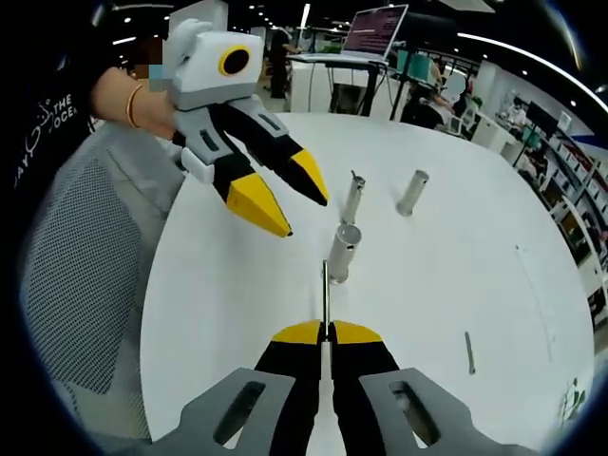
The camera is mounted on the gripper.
depth offset the spot at (445, 138) relative to the spot at (412, 179) (metres) = 0.294
closer one (the spot at (438, 371), the spot at (294, 200)) = spot at (438, 371)
camera proximity the spot at (309, 277) vs the spot at (242, 352) = spot at (242, 352)
the spot at (220, 249) observed depth (metres) = 0.200
spatial distance the spot at (294, 200) to the spot at (242, 352) (metres) = 0.186
